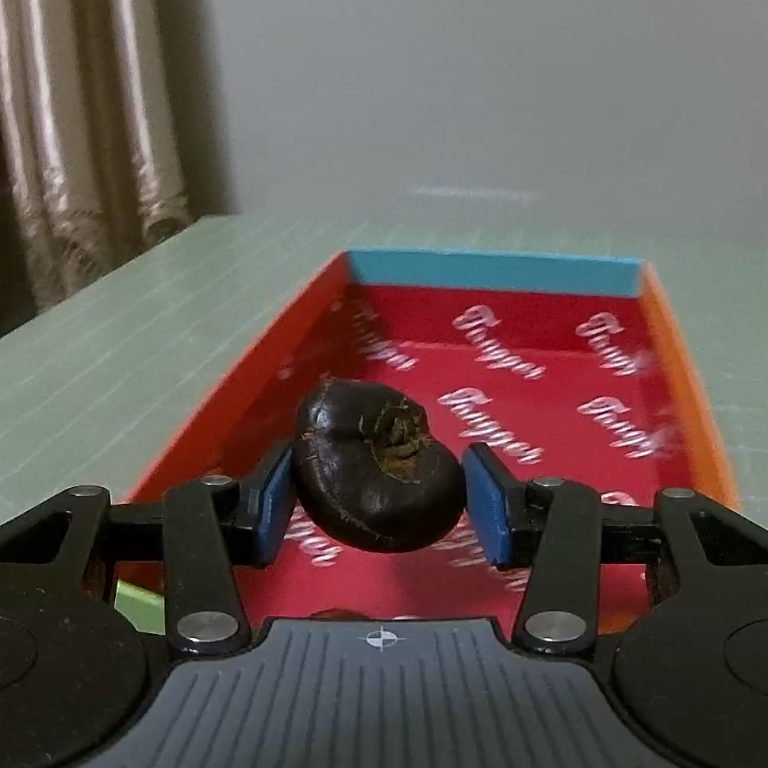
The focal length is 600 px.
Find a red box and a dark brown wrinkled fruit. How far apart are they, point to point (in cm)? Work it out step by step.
Red box: pixel (556, 360), depth ≈ 32.5 cm
Dark brown wrinkled fruit: pixel (375, 482), depth ≈ 12.7 cm
Offset across the image ≈ 10.0 cm
Depth offset = 32.5 - 12.7 = 19.8 cm
Straight-line distance = sqrt(offset across the image^2 + depth offset^2) = sqrt(10.0^2 + 19.8^2) = 22.2 cm
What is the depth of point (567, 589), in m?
0.068
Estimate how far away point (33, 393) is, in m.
0.330
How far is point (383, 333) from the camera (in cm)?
35.5
